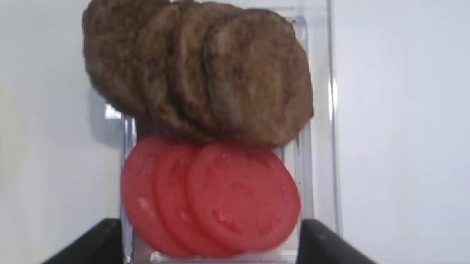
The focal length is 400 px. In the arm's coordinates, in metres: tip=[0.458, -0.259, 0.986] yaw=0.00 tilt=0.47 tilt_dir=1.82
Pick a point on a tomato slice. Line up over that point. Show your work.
Tomato slice: pixel (241, 189)
Spot straight below the gripper: (233, 223)
Error right in the picture ≈ 0.004 m
Error up in the picture ≈ 0.021 m
Picture right, in the arm's axes = (cos(yaw), sin(yaw)) = (cos(0.00), sin(0.00)) = (1.000, 0.000)
Picture up, in the arm's axes = (-sin(yaw), cos(yaw)) = (0.000, 1.000)
Move = error right · picture right + error up · picture up = 0.004 · (1.000, 0.000) + 0.021 · (0.000, 1.000) = (0.004, 0.021) m
Goal = tip + move = (0.458, -0.259) + (0.004, 0.021) = (0.462, -0.238) m
Length of the move = √(0.004² + 0.021²) = 0.021 m
Lined up to begin with (within 0.02 m)? 0.021 ≥ 0.02, so no
